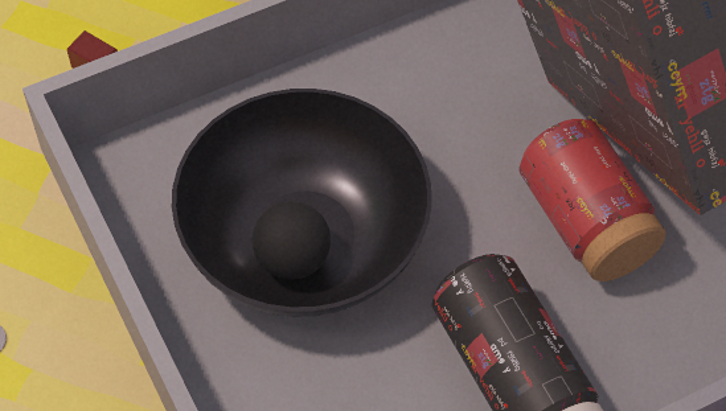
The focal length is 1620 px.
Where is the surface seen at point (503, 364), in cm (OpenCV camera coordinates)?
(8.7, 9.8, 100.5)

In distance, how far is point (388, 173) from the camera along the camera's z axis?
3.653 feet

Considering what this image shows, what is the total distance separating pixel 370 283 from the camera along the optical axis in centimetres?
107.4

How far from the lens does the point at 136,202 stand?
1.128m

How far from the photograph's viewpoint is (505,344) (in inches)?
39.66

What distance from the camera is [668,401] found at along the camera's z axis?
1.053m

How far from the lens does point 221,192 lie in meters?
1.113

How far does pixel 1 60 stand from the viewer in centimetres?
119.2

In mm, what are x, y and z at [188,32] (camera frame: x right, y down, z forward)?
(-119, -118, 1113)

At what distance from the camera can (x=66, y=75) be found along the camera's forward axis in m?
1.094

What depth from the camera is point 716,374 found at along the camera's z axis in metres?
1.063

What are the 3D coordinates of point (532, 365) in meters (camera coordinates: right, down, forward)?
(0.104, 0.099, 0.998)
